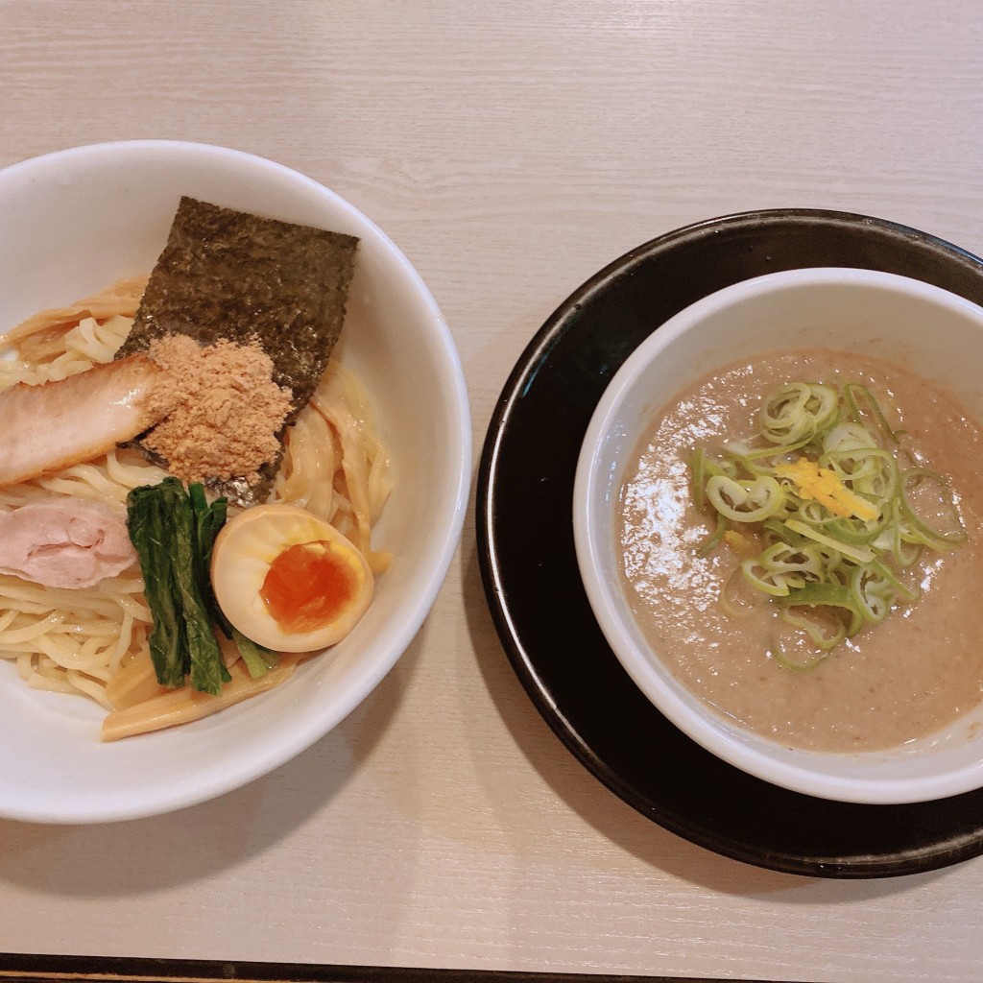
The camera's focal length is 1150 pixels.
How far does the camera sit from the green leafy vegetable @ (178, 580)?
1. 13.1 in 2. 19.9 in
1.
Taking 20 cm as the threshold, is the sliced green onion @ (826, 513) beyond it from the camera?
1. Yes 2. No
1.
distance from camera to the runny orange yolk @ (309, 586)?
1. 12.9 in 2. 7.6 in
1.
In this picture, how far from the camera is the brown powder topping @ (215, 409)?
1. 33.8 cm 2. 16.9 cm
1.
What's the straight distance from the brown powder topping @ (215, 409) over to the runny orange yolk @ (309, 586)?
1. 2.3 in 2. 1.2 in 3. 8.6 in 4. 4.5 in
1.
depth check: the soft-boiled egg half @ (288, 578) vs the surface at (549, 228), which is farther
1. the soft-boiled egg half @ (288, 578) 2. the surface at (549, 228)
2.
